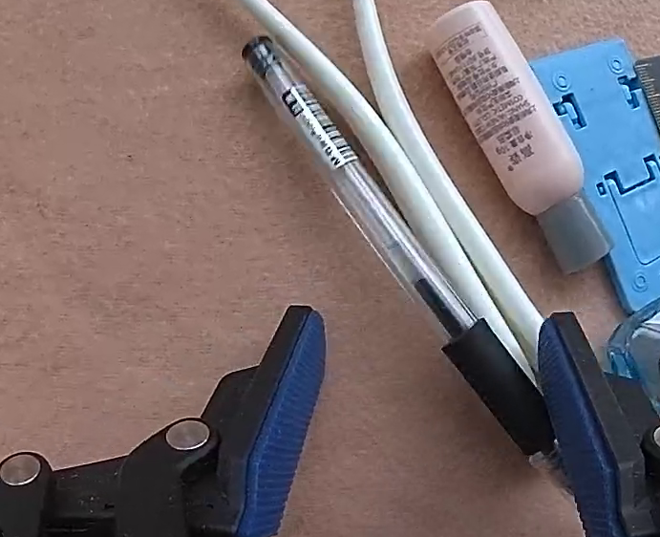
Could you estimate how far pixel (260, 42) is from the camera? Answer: 136 millimetres
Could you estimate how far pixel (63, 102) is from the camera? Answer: 137 millimetres
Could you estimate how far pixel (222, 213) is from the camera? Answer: 138 millimetres
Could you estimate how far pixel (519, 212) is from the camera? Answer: 145 millimetres
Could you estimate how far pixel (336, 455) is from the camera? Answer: 133 millimetres
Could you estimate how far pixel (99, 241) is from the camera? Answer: 133 millimetres
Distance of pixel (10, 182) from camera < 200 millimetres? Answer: Yes
